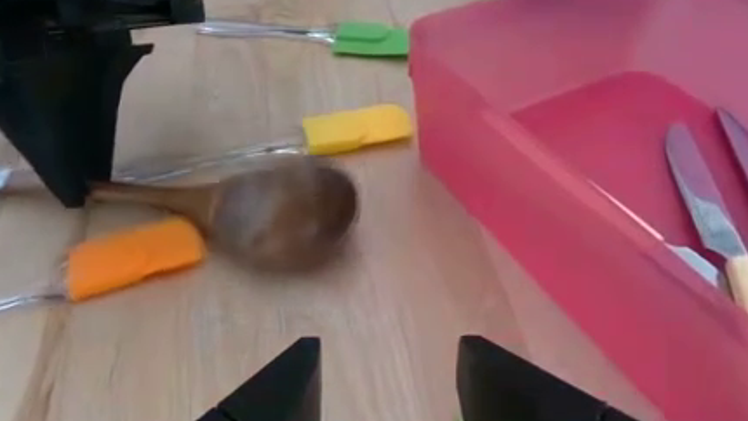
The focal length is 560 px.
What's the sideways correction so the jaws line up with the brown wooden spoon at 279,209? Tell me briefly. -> Something like 36 millimetres left.
